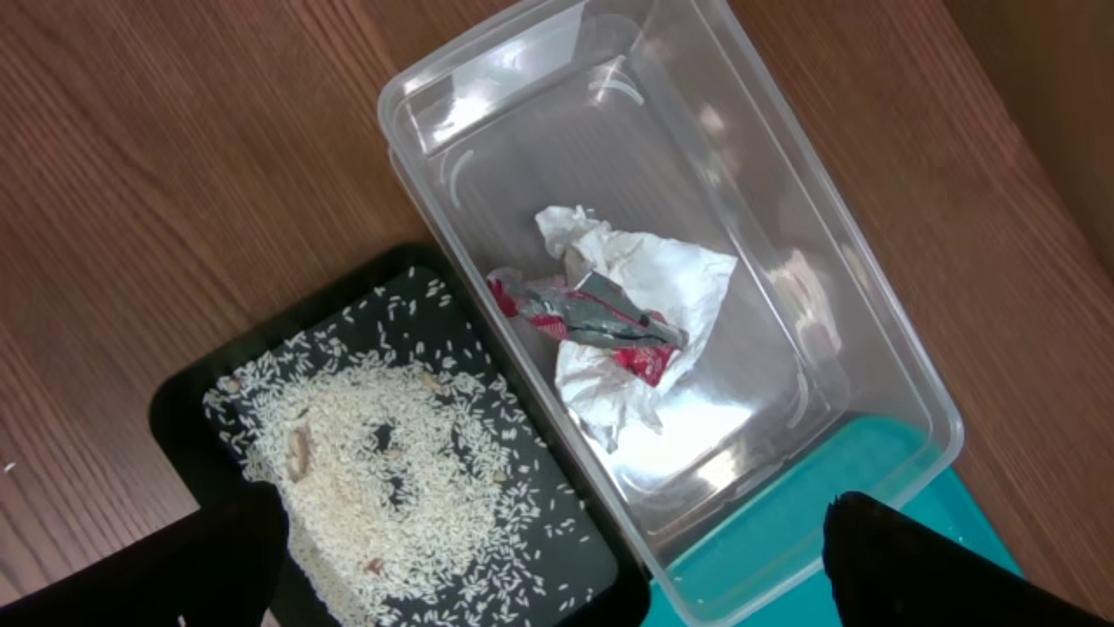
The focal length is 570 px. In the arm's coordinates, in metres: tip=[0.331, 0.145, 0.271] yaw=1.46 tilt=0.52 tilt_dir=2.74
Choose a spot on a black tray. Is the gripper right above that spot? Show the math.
Black tray: at (202, 458)
Where the gripper would land: (486, 383)
Gap right in the picture ≈ -0.169 m
Gap up in the picture ≈ -0.045 m
Picture right, in the arm's axes = (cos(yaw), sin(yaw)) = (cos(1.46), sin(1.46)) = (0.111, 0.994)
Picture up, in the arm's axes = (-sin(yaw), cos(yaw)) = (-0.994, 0.111)
Move = gap right × picture right + gap up × picture up = -0.169 × (0.111, 0.994) + (-0.045) × (-0.994, 0.111) = (0.026, -0.173) m
New position = tip + move = (0.331, 0.145) + (0.026, -0.173) = (0.357, -0.028) m
Distance to move = √(0.026² + (-0.173)²) = 0.175 m
Lined up (within 0.02 m)? 0.175 ≥ 0.02, so no
